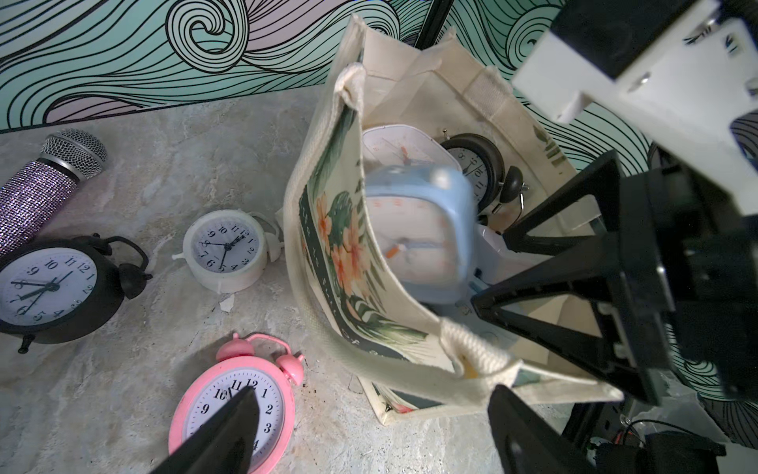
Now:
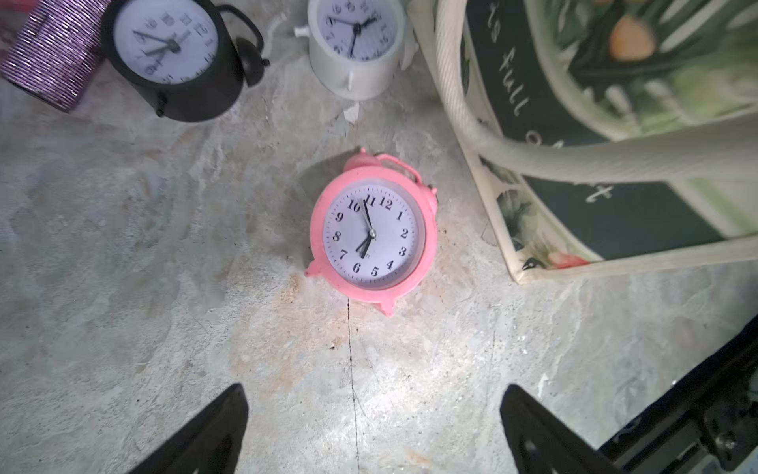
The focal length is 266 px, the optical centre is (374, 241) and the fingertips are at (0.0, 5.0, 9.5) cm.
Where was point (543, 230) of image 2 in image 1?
[381, 384]
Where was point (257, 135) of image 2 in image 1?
[132, 341]
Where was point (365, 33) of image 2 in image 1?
[235, 247]
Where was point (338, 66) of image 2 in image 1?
[208, 278]
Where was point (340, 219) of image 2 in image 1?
[206, 410]
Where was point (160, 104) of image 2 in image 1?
[25, 343]
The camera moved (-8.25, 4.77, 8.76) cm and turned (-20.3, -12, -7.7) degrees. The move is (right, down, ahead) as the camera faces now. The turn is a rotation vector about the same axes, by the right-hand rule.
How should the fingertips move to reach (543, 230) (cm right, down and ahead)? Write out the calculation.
Match in image 1: (381, 384)
Lens distortion: small
Without the rotation = (381, 384) rotated by (20.3, 12, 7.7) degrees = (423, 283)
Disparity in x = 423 − 543 = -120 px
Pixels from centre = 423 − 374 = 49 px
Depth = (focal length × move right − pixels from centre × move ahead) / disparity = (266 × (-8.25) − 49 × 8.76) / (-120) = (-2194.5 − 429.24) / (-120) = -2623.74 / (-120) = 21.9 cm
Right of the camera ≈ 14.1 cm
Down from the camera ≈ -0.9 cm
From the fingertips = (right, down, depth) − fingertips = (14.1, -0.9, 21.9) − (0.0, 5.0, 9.5) = (14.1, -5.9, 12.4) cm
Between the fingers? no
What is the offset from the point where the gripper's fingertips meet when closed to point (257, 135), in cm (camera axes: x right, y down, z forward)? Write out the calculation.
Match in image 1: (132, 341)
Lens distortion: small, but non-square pixels can throw off triangulation
Estimated depth ≈ 24.4 cm
Right of the camera ≈ -10.7 cm
Down from the camera ≈ -9.1 cm
From the fingertips = (right, down, depth) − fingertips = (-10.7, -9.1, 24.4) − (0.0, 5.0, 9.5) = (-10.7, -14.1, 14.9) cm
Between the fingers? no
